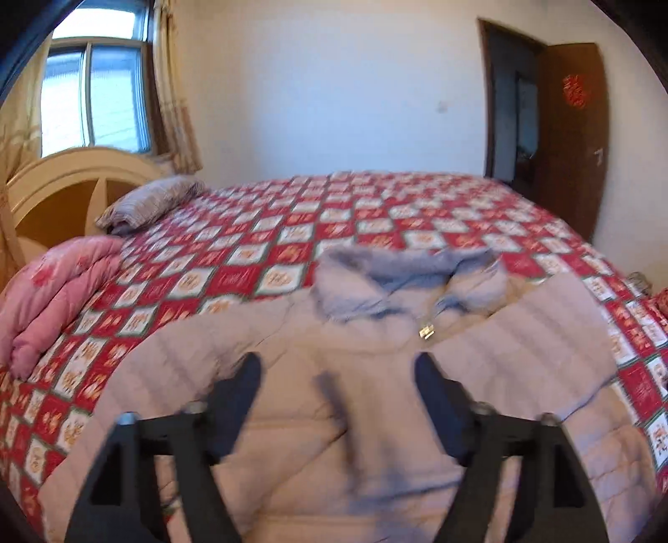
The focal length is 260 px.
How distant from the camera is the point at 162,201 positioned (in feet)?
3.181

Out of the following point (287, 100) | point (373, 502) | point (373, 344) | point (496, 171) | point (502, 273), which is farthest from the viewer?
point (496, 171)

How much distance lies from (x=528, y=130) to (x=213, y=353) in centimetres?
486.6

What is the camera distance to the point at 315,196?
86.5 cm

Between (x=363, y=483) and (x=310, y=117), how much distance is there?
2149 mm

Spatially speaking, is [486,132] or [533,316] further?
[486,132]

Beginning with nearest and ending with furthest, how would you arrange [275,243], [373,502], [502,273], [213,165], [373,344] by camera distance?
[373,502] < [373,344] < [502,273] < [275,243] < [213,165]

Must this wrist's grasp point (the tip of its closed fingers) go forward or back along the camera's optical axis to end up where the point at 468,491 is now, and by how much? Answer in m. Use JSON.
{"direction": "back", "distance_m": 0.091}

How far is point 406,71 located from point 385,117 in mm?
470

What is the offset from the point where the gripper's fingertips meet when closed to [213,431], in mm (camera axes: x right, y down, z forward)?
(-37, 9, -67)

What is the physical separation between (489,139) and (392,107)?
3.091ft

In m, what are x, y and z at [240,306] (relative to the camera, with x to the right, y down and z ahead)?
(-0.124, 0.024, 0.316)

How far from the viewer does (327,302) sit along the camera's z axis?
1.061 ft

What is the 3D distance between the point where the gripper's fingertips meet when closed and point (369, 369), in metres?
0.113

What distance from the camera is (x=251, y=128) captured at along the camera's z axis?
66.54 inches

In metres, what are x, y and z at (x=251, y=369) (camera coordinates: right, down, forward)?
(-0.035, 0.034, 0.098)

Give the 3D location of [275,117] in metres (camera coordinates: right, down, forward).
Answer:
(-0.483, -1.340, 1.667)

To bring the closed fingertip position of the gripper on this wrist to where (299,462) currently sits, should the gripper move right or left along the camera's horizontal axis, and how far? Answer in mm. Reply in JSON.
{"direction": "left", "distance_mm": 25}

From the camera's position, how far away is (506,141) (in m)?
2.908

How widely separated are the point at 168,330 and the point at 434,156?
7.353ft

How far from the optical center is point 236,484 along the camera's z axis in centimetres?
13.6

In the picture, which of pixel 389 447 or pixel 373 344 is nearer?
pixel 389 447

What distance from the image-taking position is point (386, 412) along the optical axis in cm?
18.6

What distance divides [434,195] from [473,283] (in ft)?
2.042

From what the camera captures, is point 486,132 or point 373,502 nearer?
point 373,502

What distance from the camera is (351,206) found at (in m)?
0.747

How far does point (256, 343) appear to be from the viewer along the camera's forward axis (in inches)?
10.01
